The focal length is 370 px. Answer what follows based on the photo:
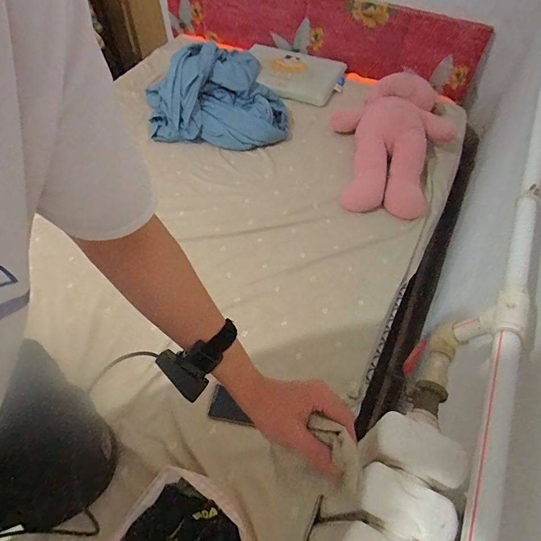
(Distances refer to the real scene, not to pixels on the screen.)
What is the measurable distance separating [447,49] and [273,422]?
5.291 ft

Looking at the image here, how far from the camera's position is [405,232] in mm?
1178

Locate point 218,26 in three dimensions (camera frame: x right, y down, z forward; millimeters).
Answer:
(-276, -1297, 1964)

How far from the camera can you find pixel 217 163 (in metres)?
1.401

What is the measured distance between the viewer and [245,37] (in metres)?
1.903

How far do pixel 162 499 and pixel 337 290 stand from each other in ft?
2.129

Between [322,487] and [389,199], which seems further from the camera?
[389,199]

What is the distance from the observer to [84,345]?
98.5cm

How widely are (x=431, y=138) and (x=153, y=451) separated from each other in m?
1.323

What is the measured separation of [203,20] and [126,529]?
224.2 centimetres

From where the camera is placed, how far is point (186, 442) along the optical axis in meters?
0.827

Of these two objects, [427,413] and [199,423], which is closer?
[427,413]

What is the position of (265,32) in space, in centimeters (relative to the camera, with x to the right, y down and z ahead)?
(-2.4, -120.7, 187.2)

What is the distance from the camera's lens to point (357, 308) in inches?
39.85

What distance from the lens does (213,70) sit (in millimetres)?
1464

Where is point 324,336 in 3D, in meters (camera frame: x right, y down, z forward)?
(0.141, 0.174, 0.972)

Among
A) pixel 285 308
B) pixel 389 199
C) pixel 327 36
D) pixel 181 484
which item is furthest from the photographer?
pixel 327 36

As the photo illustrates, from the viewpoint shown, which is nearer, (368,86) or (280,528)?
(280,528)

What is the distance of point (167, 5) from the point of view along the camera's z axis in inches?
80.34

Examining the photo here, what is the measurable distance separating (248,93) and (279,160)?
0.307 meters

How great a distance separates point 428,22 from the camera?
1.395 m

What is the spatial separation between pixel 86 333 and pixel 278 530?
0.677 metres

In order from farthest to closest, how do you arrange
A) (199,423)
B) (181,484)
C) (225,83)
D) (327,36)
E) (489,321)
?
(327,36)
(225,83)
(199,423)
(181,484)
(489,321)
